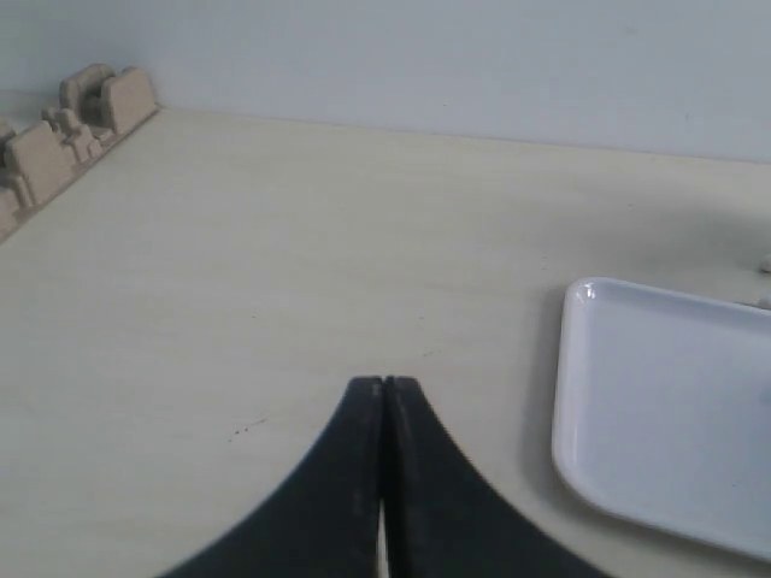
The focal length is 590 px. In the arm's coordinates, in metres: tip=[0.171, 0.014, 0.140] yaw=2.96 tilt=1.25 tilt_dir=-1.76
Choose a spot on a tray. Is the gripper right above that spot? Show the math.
Tray: at (663, 411)
Going straight down, the gripper lands: below the image
Gap right in the image ≈ 0.166 m
Gap up in the image ≈ 0.146 m
Image right, in the arm's axes = (cos(yaw), sin(yaw)) = (cos(2.96), sin(2.96)) = (-0.984, 0.181)
Image up, in the arm's axes = (-sin(yaw), cos(yaw)) = (-0.181, -0.984)
Move = gap right × image right + gap up × image up = 0.166 × (-0.984, 0.181) + 0.146 × (-0.181, -0.984) = (-0.190, -0.114) m
Target = tip + move = (0.171, 0.014) + (-0.190, -0.114) = (-0.019, -0.100) m
Distance to move = √((-0.190)² + (-0.114)²) = 0.222 m
Lined up (within 0.02 m)? 0.222 ≥ 0.02, so no
